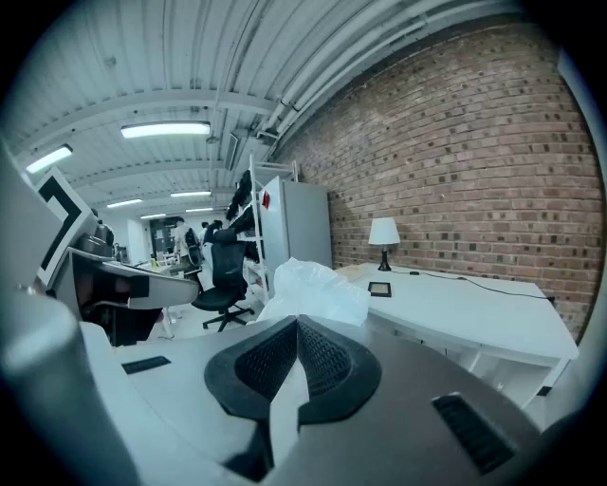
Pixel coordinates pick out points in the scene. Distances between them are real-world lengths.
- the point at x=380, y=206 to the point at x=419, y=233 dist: 0.36 m
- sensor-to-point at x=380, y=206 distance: 1.03 m
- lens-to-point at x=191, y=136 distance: 1.80 m
